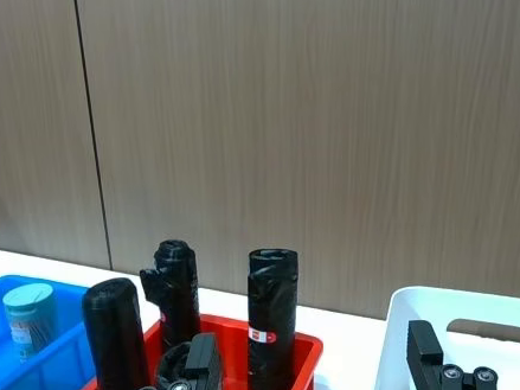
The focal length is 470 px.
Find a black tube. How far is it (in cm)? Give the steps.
Pixel: (274, 268)
Endpoints: (249, 334), (293, 334)
Span in the image = 293 - 249 = 44 px
Physical span ~ 4.0 cm
Distance from the camera = focal length * physical span / span in the image = 470 * 4.0 / 44 = 42.7 cm
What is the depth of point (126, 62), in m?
0.625
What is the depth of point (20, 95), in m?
0.690
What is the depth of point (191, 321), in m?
0.461
